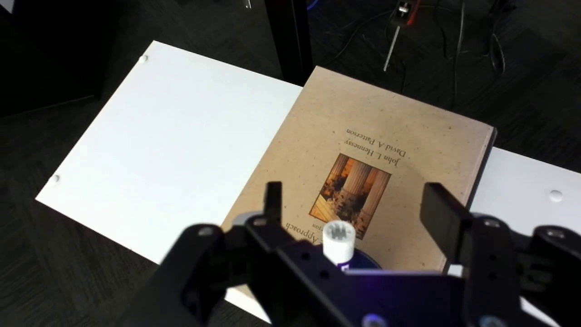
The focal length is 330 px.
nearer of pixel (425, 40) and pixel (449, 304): Pixel (449, 304)
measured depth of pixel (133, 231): 417 millimetres
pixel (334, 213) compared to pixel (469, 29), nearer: Pixel (334, 213)
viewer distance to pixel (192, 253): 102 millimetres
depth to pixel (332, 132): 333 millimetres
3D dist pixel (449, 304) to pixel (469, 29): 1365 millimetres
